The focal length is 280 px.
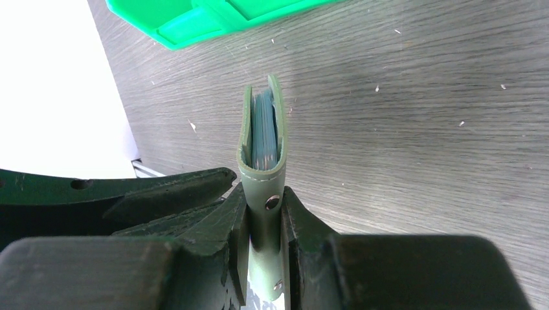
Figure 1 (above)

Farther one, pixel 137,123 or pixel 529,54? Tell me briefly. Pixel 137,123 is the more distant one.
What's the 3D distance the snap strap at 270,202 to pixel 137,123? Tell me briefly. About 547 mm.
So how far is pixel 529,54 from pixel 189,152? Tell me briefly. The distance is about 380 mm.
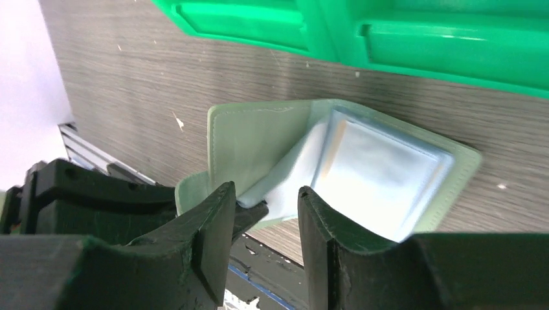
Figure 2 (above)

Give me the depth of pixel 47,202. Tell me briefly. Maybe 128 mm.
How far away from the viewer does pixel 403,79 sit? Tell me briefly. 151 mm, roughly.
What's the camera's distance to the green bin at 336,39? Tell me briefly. Somewhere near 118 mm.
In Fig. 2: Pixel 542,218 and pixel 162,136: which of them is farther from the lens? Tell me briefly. It would be pixel 162,136.
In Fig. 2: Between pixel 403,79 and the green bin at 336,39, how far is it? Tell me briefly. approx 56 mm
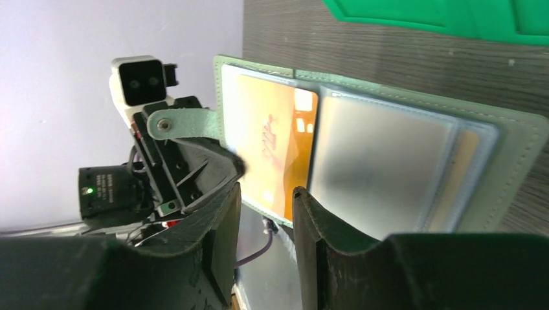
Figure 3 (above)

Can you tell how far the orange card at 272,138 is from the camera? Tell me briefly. Depth: 162 mm.
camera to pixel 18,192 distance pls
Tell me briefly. I'd say 595 mm.
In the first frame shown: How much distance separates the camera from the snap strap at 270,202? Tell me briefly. That's 105 mm.
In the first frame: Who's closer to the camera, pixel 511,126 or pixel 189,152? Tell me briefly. That's pixel 511,126.
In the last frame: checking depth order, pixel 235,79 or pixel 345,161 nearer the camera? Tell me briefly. Looks like pixel 345,161.
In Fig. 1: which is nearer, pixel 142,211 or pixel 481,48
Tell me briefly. The closer one is pixel 481,48.
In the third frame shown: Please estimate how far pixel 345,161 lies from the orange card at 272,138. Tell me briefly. Just about 48 mm.
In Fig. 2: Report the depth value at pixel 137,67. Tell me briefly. Pixel 137,67 sits about 310 mm away.
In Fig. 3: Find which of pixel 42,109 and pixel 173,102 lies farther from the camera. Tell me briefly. That's pixel 42,109.
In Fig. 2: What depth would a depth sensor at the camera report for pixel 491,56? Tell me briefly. Looks like 94 mm.
